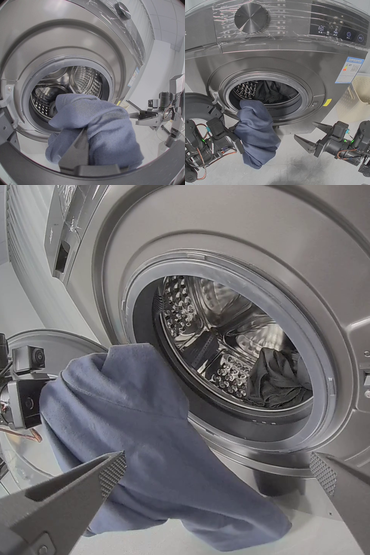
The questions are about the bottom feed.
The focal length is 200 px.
- distance from the surface at (74, 234) to the dark garment at (277, 376) in inches? Digits only.
= 16.6
- Which is the far one, the dark garment at (277, 376) or the surface at (74, 234)?
= dark garment at (277, 376)
- From this vantage point, how far off is the surface at (233, 253) in inches? Digits only.
= 5.3
- distance from camera to the surface at (259, 321) in inches? Digits only.
= 18.9
- depth check: the surface at (217, 226) vs the surface at (136, 287), which is farther
= surface at (136, 287)
- Less than 1 inch from the camera: is that where the surface at (308, 208) is?
= No.
- what depth is the surface at (368, 449) at
Measure in inches. Digits only.
= 6.2
